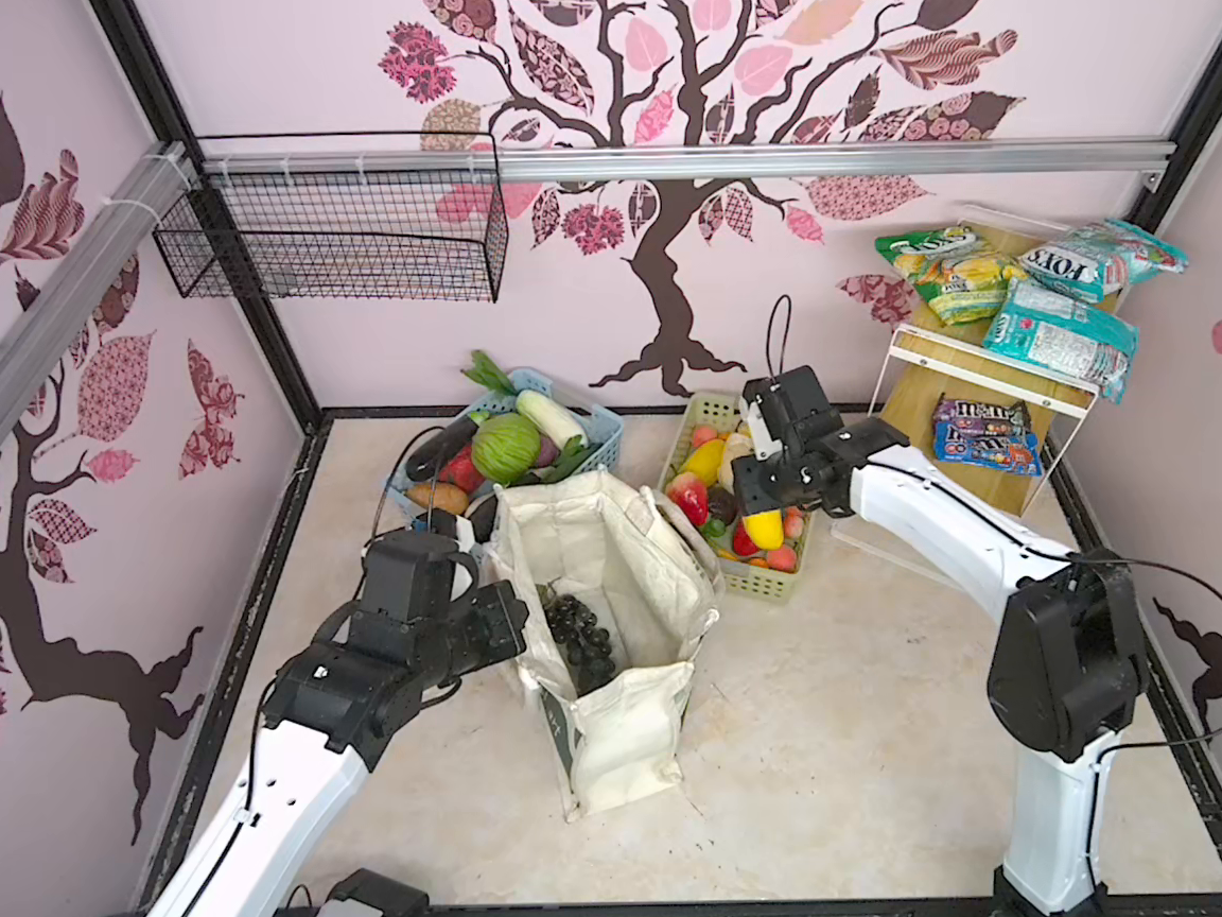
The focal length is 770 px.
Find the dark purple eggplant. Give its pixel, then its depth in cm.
(423, 464), 104.6 cm
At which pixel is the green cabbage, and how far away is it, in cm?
(506, 444), 103.7 cm
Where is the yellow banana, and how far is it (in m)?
(703, 463), 1.103 m
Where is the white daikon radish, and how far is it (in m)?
(560, 425), 1.144 m
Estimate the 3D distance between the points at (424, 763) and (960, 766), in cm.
61.8
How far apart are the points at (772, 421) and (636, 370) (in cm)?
50.4
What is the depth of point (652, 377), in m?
1.231
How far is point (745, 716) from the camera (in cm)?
92.3
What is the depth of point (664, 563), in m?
0.821
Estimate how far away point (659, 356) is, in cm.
121.0
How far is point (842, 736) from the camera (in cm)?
90.2
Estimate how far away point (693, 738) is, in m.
0.900
